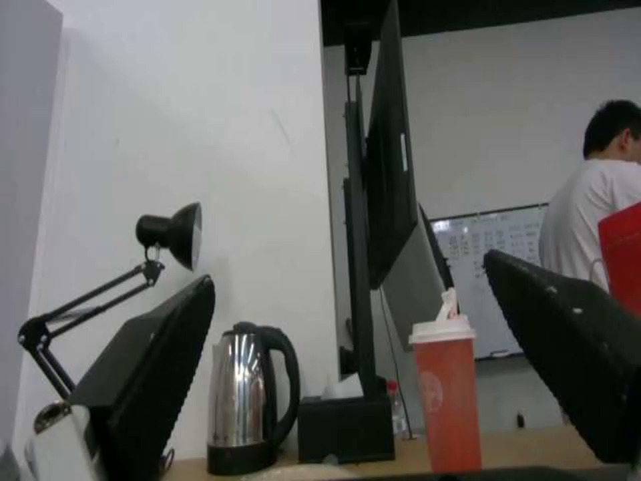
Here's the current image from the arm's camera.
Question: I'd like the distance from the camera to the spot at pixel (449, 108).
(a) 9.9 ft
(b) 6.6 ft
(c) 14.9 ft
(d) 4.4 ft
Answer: a

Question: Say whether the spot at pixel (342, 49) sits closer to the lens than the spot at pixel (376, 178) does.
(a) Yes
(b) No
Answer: b

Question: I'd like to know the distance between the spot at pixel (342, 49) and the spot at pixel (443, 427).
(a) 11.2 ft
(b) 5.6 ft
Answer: a

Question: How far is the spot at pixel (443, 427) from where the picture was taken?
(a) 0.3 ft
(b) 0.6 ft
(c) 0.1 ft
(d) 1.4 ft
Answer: d

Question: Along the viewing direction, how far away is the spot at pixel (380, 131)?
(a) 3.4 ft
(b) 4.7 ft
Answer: a

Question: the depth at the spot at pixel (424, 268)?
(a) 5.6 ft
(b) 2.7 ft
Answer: a

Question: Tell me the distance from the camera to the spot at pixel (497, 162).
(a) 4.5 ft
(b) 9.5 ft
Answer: b

